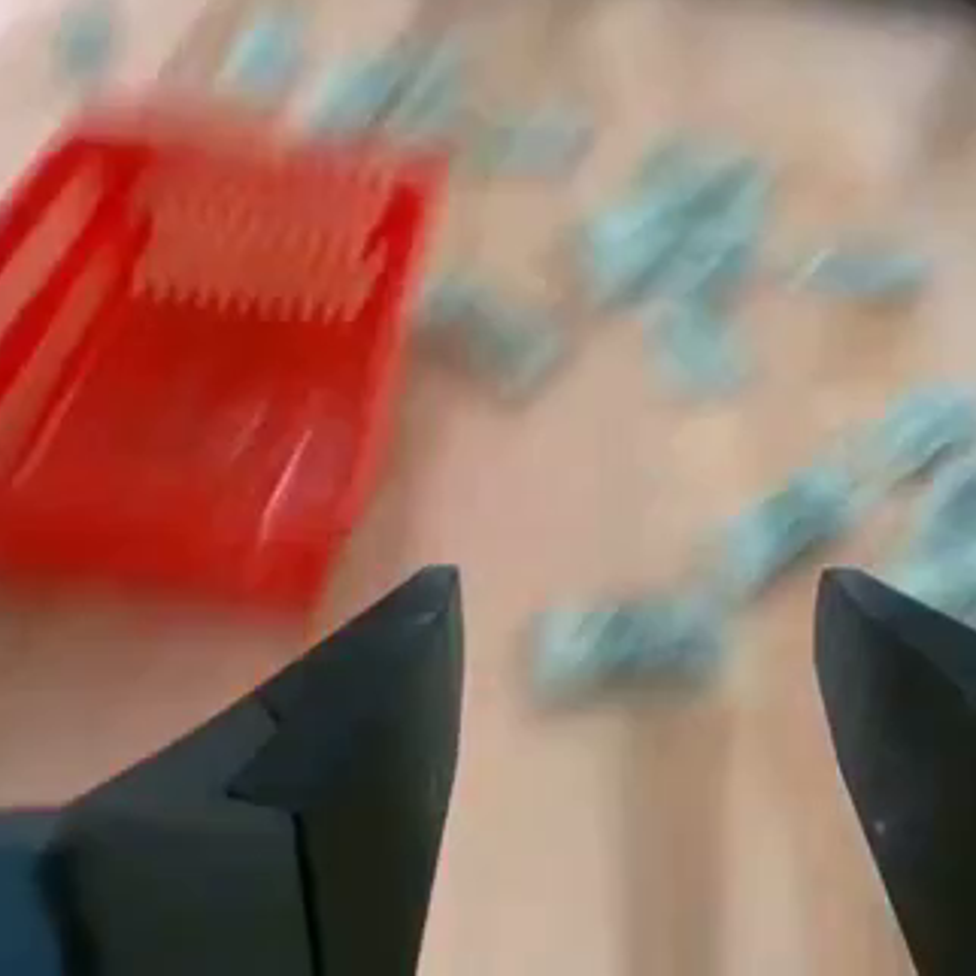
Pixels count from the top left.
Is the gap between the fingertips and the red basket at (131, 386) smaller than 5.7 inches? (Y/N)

N.

